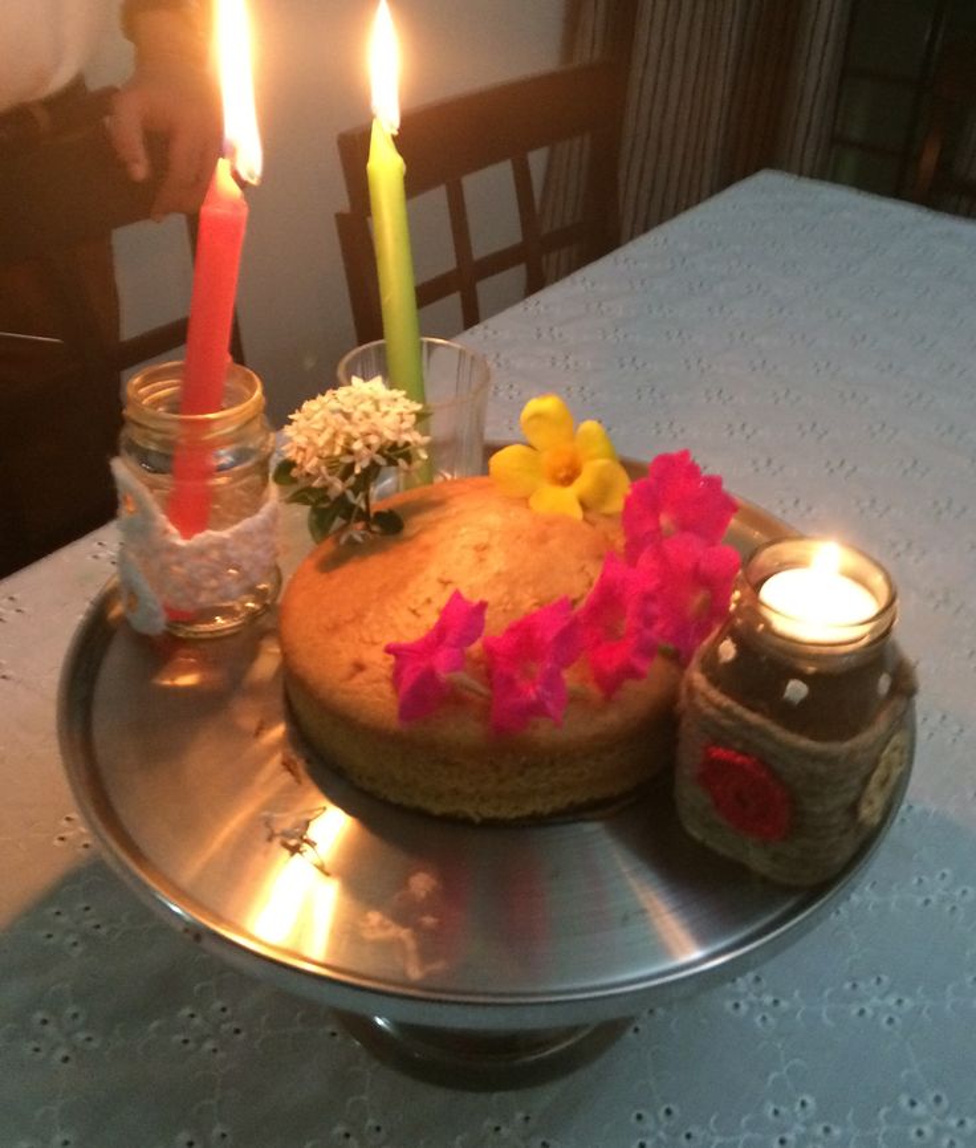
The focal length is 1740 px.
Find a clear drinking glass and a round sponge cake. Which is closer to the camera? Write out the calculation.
Clear drinking glass: at (442, 401), depth ~ 80.5 cm
Round sponge cake: at (459, 729), depth ~ 59.7 cm
Depths: 59.7 < 80.5
Answer: round sponge cake
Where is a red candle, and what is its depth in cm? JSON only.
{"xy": [212, 292], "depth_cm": 61.5}
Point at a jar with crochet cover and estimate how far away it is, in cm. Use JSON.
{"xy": [794, 721], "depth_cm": 56.5}
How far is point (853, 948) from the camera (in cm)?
67.9
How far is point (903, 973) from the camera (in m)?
0.668
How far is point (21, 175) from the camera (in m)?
1.022
